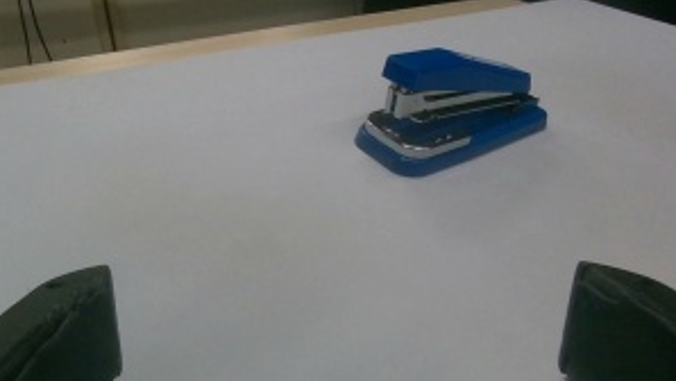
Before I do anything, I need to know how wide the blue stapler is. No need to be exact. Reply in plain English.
The real-world width of the blue stapler is close to 0.07 m.
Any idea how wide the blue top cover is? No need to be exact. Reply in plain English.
The true width of the blue top cover is 0.02 m.
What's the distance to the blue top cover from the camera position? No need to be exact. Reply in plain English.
The distance from the camera to the blue top cover is 0.27 m.
